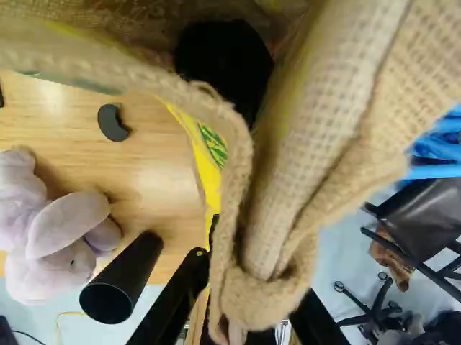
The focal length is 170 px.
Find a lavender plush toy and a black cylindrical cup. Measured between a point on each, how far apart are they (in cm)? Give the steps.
Lavender plush toy: at (52, 240), depth ≈ 27.5 cm
Black cylindrical cup: at (109, 297), depth ≈ 31.9 cm
Gap across the image ≈ 13.9 cm
Depth gap = 31.9 − 27.5 = 4.4 cm
Distance = √(gap across the image² + depth gap²) = √(13.9² + 4.4²) = 14.6 cm
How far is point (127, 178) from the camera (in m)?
0.399
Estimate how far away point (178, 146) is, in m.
0.388
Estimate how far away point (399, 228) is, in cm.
78.9
